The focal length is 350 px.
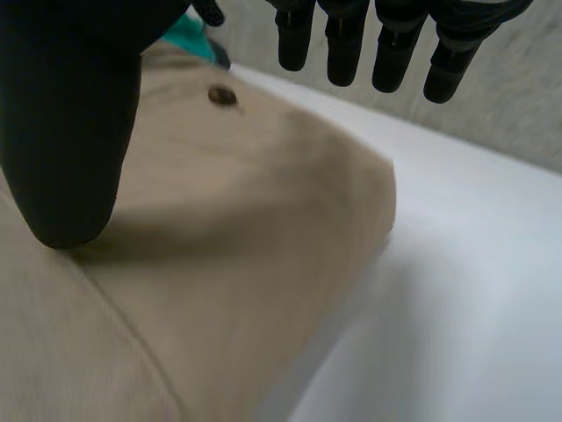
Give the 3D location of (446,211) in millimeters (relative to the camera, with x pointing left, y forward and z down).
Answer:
(-155, 317, 3)

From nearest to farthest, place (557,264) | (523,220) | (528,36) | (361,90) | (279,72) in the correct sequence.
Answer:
(557,264)
(523,220)
(528,36)
(361,90)
(279,72)

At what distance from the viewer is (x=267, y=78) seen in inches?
29.03

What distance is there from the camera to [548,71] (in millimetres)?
444

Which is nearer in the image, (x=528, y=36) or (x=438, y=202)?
(x=438, y=202)

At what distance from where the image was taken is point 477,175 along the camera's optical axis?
41.5 cm

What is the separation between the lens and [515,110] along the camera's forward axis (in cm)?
48.1

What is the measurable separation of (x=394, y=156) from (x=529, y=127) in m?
0.217

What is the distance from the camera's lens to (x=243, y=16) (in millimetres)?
768

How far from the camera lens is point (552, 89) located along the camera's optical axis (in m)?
0.446

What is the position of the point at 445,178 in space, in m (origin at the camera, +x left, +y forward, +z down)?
(-0.188, 0.386, -0.033)

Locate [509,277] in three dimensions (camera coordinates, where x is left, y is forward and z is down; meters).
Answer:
(-0.165, 0.244, 0.049)

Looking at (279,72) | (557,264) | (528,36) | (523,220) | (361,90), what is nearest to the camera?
(557,264)

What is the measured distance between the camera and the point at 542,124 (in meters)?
0.465

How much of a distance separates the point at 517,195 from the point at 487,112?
0.607 feet

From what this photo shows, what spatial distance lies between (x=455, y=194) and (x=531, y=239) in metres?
0.080

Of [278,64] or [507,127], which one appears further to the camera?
[278,64]

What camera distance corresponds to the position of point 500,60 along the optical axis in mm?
475

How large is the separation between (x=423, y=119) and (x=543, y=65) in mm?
167

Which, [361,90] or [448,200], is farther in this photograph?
[361,90]

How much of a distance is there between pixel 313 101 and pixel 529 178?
0.356m

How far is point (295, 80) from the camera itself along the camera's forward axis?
724mm

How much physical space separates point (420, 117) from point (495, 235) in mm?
335
